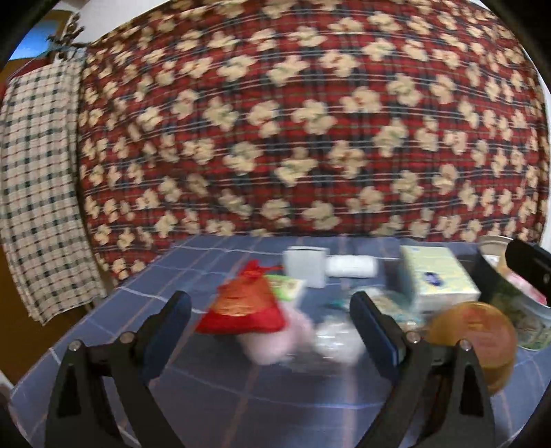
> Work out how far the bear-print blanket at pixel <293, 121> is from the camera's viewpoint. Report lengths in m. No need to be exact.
I'd estimate 0.36 m.
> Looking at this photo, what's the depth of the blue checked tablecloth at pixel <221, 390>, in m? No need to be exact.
Somewhere near 0.15 m.
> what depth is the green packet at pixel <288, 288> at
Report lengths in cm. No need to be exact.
About 26 cm.
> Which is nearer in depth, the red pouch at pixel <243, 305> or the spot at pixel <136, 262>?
Should be the red pouch at pixel <243, 305>.
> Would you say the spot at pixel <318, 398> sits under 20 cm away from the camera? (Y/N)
Y
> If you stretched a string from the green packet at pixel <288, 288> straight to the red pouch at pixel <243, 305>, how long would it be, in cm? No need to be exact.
Looks like 9 cm.
